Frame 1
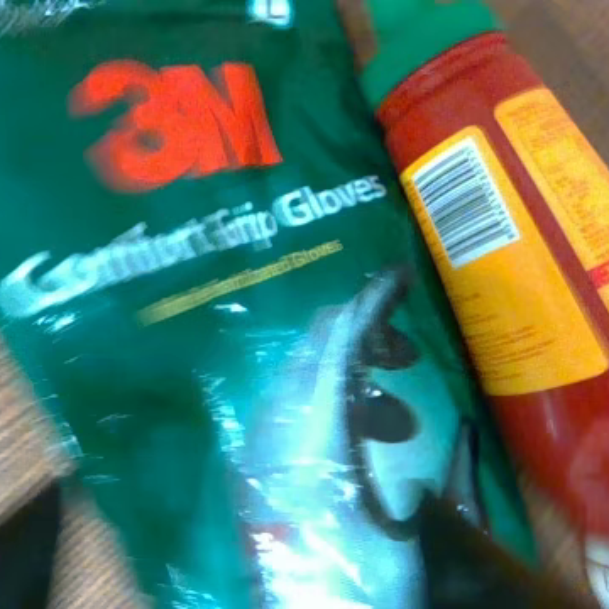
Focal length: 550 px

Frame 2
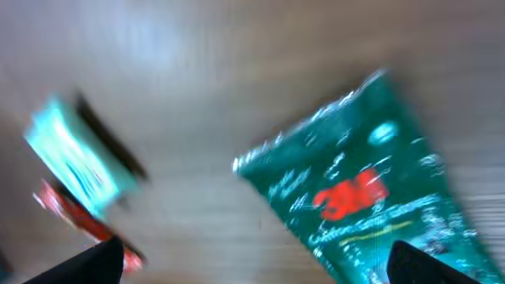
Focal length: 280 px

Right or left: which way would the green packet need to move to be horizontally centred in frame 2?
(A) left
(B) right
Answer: (A) left
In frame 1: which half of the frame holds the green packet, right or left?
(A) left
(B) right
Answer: (A) left
